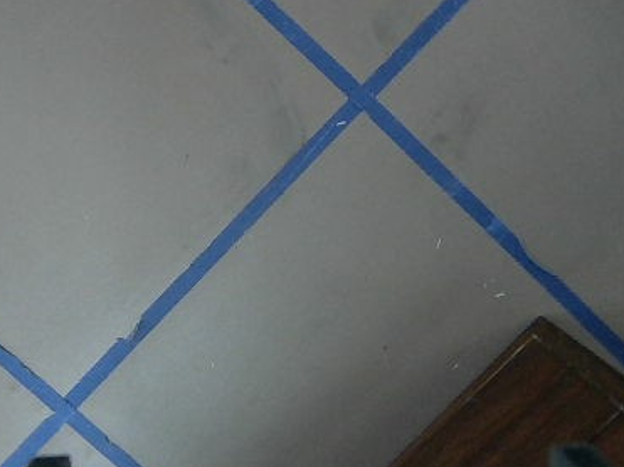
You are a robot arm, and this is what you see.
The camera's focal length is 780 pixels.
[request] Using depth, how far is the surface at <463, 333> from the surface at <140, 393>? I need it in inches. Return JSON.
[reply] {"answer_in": 7.4}
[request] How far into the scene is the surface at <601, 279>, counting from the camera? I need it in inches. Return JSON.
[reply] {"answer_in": 18.1}
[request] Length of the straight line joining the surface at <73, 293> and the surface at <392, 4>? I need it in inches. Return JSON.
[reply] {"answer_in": 9.4}
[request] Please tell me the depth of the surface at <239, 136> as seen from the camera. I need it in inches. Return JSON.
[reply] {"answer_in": 16.8}
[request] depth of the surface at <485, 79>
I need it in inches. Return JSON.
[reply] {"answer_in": 17.0}
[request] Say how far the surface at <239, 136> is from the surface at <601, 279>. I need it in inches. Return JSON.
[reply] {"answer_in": 8.7}
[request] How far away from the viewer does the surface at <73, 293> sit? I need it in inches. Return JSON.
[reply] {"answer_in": 17.2}
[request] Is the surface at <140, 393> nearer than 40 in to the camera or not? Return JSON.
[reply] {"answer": true}
